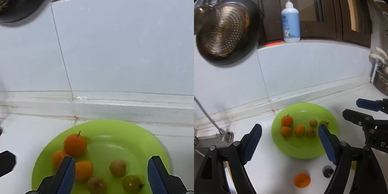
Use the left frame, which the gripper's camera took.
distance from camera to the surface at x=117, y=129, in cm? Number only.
33.1
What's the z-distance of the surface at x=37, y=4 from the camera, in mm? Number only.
275
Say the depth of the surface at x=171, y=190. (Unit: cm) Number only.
7.4
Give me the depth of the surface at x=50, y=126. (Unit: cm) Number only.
39.7
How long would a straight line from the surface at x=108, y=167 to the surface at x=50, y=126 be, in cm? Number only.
17.5
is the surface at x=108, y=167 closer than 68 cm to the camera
yes
